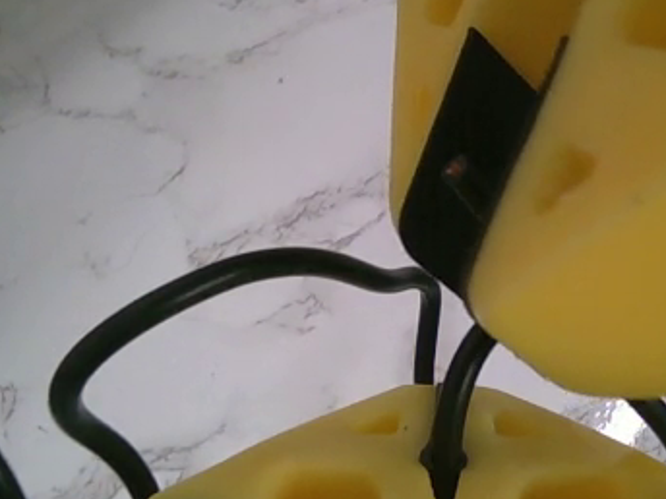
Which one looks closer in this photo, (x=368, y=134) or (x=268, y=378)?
(x=268, y=378)

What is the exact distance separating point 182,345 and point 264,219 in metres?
0.06

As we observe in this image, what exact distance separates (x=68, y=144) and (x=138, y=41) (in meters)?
0.06

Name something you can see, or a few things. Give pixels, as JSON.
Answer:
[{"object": "black cable", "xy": [291, 258]}]

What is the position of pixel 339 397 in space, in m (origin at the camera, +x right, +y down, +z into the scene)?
(0.004, 0.060, 0.316)

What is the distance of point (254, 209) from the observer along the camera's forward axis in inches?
13.05

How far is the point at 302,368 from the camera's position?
317mm

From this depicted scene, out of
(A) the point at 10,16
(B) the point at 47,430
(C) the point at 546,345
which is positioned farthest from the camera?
(A) the point at 10,16

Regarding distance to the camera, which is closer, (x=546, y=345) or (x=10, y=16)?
(x=546, y=345)

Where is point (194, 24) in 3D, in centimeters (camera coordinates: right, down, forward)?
(-6.2, -10.3, 35.1)

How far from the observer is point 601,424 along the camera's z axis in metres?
0.33

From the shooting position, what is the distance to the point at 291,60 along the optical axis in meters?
0.35

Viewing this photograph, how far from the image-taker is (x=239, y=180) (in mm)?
334

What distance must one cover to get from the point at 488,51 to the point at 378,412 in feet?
0.14

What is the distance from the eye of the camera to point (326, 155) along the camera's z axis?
0.34 m

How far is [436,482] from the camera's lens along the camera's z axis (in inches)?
2.90

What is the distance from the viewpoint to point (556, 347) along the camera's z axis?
5.1cm
